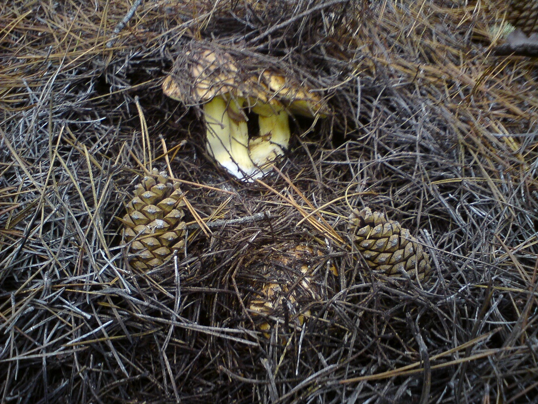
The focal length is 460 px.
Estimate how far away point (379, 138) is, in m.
0.427
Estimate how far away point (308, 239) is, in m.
0.361
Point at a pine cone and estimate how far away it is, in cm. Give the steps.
Position in the image: (154, 222)
Edges: (145, 269), (163, 172)
Size in pixels = √((163 - 145)² + (269 - 172)²) = 99 px
Real size ≈ 7.5 cm
Distance from the camera = focal length × real size / size in pixels = 460 × 7.5 / 99 = 34.8 cm
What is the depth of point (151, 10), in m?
0.511
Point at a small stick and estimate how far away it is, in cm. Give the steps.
Position in the image: (234, 220)
Edges: (186, 228), (272, 215)
Size in pixels = √((272 - 186)² + (228 - 215)²) = 87 px
Real size ≈ 7.0 cm
Distance from the camera = focal length × real size / size in pixels = 460 × 7.0 / 87 = 37.0 cm
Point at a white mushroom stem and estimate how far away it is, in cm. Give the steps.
Position in the image: (227, 139)
Edges: (211, 100), (244, 178)
Size in pixels = √((244 - 211)² + (178 - 100)²) = 85 px
Real size ≈ 8.2 cm
Distance from the camera = focal length × real size / size in pixels = 460 × 8.2 / 85 = 44.4 cm
